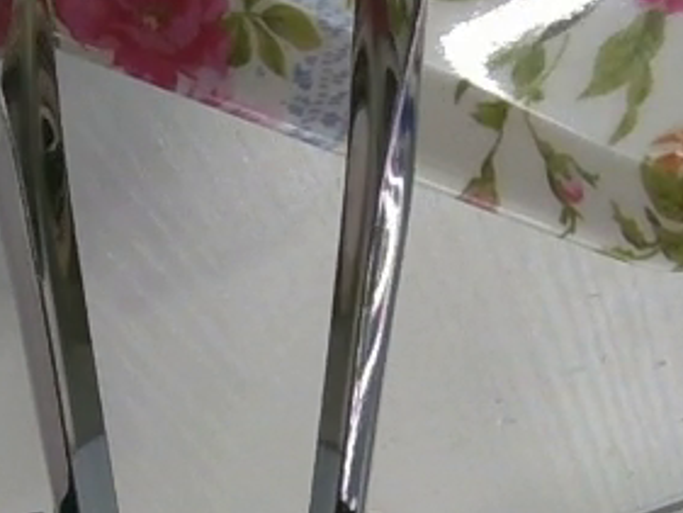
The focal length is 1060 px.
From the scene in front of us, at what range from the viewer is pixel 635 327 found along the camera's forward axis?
233 millimetres

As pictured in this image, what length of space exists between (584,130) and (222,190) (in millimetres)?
61

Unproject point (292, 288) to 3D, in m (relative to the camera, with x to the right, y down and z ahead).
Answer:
(-0.009, 0.006, 0.197)

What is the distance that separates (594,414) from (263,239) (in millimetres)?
109

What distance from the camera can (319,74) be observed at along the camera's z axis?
0.152 m

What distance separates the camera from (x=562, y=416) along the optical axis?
0.831 feet

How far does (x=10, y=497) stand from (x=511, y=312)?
0.376 ft

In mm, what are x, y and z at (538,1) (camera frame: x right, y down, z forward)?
(28, -36, 162)

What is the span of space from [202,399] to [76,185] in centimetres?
6.5

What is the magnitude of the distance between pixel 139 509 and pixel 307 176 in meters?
0.103

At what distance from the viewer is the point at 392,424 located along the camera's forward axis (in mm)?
238

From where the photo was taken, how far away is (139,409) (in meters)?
0.212

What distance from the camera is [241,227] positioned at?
183 mm

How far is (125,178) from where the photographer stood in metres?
0.168

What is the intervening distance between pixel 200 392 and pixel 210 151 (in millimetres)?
63

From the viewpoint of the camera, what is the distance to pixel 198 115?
0.535 ft

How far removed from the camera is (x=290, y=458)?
0.238 m

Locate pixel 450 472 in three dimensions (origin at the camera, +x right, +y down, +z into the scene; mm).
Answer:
(26, 54, 261)
